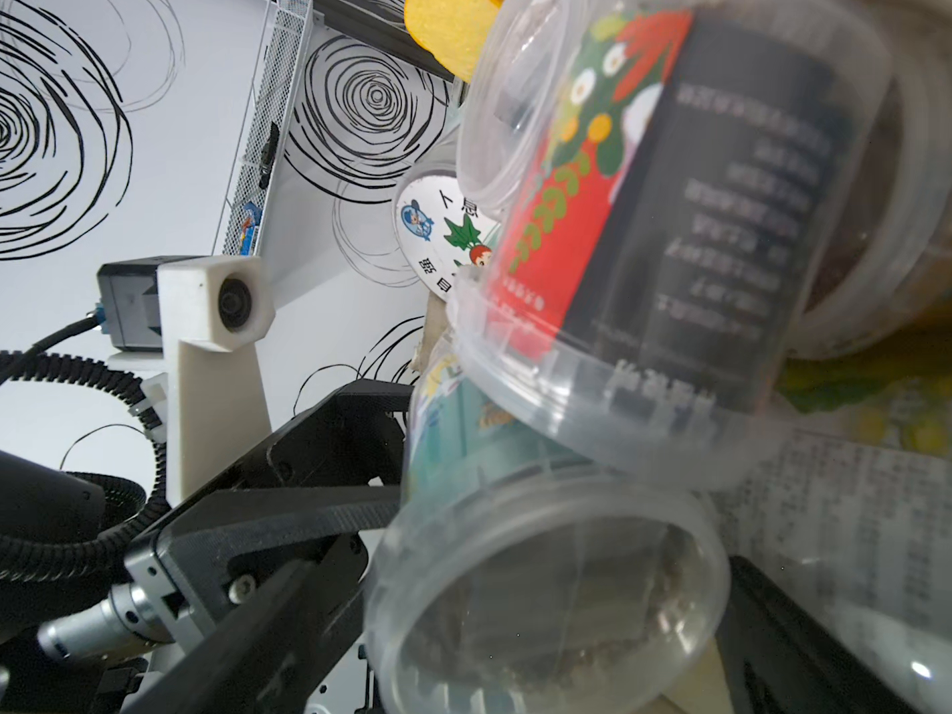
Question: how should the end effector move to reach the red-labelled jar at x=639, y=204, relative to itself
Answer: Right by 1.7 cm, up by 7.4 cm, forward by 0.2 cm.

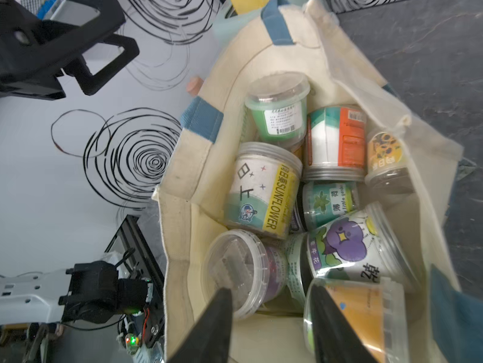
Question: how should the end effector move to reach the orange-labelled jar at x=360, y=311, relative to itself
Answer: Right by 6.1 cm, down by 4.9 cm, forward by 2.5 cm.

